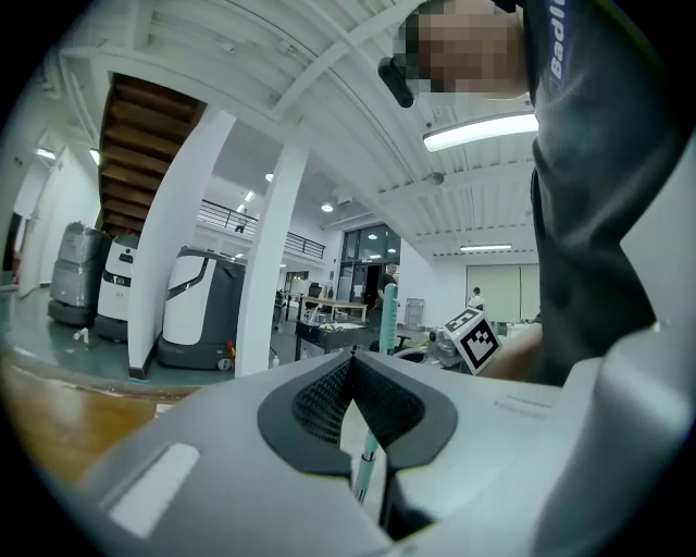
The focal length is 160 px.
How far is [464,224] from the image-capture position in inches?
117.73

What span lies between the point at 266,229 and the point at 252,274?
0.358m

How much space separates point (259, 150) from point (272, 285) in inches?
179.87

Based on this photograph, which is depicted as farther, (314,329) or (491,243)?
(491,243)

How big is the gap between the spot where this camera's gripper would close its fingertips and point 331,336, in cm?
125.4

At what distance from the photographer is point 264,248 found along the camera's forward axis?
112.7 cm

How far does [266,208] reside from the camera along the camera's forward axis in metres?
1.166

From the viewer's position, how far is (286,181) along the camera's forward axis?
1.256m

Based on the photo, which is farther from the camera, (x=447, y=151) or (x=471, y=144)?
(x=447, y=151)

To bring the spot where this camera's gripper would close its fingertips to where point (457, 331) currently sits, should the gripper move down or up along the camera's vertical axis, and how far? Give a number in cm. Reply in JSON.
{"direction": "down", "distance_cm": 3.3}

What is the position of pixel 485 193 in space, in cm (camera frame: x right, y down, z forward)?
(207.8, -119.1, 197.1)

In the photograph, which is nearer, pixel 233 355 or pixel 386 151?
pixel 233 355

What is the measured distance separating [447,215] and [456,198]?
0.573 m

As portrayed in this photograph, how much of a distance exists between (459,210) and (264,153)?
16.412 feet

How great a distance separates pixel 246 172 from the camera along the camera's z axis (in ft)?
14.400

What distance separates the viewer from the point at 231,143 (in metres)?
3.106

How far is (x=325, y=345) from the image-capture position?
1.218m

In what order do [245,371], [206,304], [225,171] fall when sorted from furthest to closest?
[225,171] > [206,304] > [245,371]

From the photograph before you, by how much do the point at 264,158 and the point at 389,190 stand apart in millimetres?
3945

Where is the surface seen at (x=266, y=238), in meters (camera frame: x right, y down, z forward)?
(-0.632, -0.236, 1.143)

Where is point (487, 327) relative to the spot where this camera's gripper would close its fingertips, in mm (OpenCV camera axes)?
(188, 30, 77)

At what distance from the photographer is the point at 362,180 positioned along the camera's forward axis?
216.9cm

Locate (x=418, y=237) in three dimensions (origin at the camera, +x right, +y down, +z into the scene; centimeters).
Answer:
(166.8, -80.7, 386.6)

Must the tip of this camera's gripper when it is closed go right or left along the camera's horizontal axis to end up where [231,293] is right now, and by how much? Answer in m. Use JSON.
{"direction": "left", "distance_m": 1.092}

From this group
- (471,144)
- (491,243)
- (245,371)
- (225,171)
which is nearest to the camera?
(245,371)

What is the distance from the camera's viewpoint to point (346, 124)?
1395mm

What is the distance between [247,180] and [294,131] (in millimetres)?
4861
